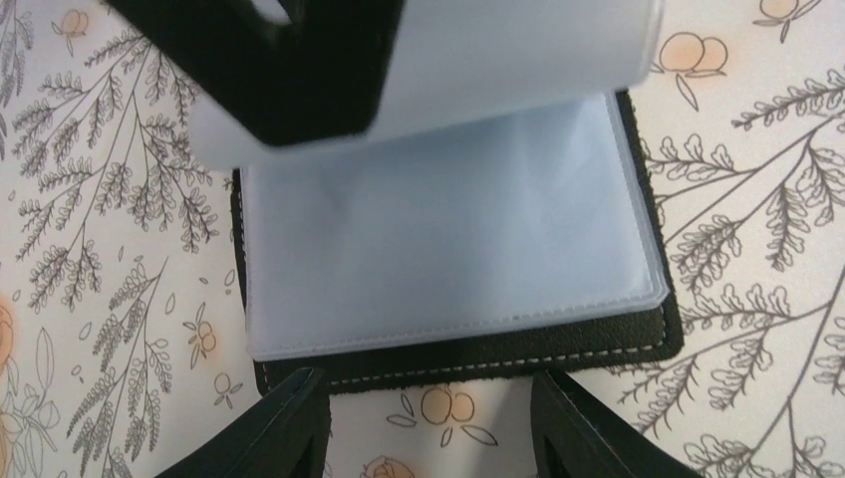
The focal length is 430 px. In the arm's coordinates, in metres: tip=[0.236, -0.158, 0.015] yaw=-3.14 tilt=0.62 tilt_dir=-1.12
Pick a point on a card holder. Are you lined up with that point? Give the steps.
Card holder: at (632, 334)
Going straight down, the gripper lands at: (442, 385)
Offset right in the image ≈ 0.042 m
Offset up in the image ≈ 0.013 m
Image right, in the arm's axes = (cos(yaw), sin(yaw)) = (cos(-3.14), sin(-3.14)) = (-1.000, -0.002)
Image up, in the arm's axes = (-sin(yaw), cos(yaw)) = (0.002, -1.000)
Move = offset right * image right + offset up * image up = 0.042 * (-1.000, -0.002) + 0.013 * (0.002, -1.000) = (-0.042, -0.013) m
Goal = tip + move = (0.236, -0.158) + (-0.042, -0.013) = (0.194, -0.171) m
Length of the move = sqrt((-0.042)^2 + (-0.013)^2) = 0.044 m
Lined up (within 0.02 m)? 0.044 >= 0.02, so no
